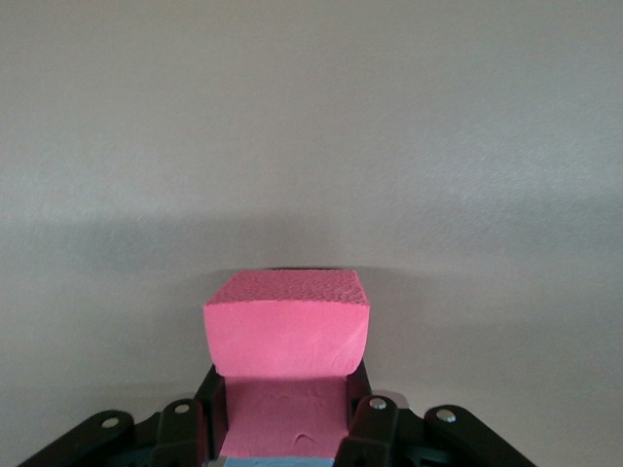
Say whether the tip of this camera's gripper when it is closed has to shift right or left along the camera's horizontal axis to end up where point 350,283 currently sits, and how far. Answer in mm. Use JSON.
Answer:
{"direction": "right", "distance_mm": 27}

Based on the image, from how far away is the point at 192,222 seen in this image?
0.211 m

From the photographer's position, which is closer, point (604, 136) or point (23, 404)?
point (604, 136)

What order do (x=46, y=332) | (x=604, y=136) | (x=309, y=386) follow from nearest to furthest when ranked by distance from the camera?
1. (x=309, y=386)
2. (x=604, y=136)
3. (x=46, y=332)

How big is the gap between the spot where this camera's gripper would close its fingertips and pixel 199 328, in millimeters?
73

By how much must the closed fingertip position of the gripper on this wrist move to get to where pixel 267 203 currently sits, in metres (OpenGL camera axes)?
(-0.015, 0.077, -0.045)

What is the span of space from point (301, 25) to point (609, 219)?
0.197 m

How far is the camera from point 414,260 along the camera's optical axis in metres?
0.207

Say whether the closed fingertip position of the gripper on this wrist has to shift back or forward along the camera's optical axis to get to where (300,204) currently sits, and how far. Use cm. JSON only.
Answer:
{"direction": "forward", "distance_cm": 4.4}

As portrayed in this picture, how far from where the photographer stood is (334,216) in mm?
208

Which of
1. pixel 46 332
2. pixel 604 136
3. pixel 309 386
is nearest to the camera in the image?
pixel 309 386

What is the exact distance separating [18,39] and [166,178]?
115 mm

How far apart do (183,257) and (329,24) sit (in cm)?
15.1

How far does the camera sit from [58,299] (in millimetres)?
218

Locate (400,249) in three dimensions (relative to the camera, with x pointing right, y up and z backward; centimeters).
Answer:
(4.8, -0.8, -20.7)

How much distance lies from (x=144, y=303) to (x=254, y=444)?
0.373 ft

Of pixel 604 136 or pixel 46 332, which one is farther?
pixel 46 332

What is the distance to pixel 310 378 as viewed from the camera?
0.444ft

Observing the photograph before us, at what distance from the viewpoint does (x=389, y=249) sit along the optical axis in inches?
8.16

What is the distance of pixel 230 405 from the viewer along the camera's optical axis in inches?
5.38

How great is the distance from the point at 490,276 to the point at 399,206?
6.3 centimetres

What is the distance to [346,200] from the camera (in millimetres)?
207

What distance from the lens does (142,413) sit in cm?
21.7

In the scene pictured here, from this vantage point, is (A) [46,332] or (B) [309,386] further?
(A) [46,332]

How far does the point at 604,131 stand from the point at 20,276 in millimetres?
337

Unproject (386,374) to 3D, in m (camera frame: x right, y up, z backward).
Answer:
(0.041, -0.078, -0.212)

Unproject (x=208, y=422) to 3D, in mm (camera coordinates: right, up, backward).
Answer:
(-34, -60, -120)
